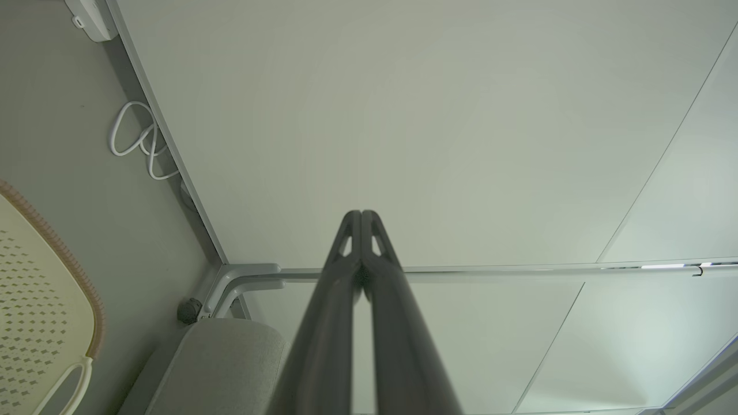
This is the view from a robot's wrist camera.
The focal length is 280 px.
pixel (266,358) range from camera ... 592 millimeters.
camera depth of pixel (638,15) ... 507 millimeters.
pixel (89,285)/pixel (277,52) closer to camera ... Pixel (89,285).
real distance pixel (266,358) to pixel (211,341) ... 131 millimeters.
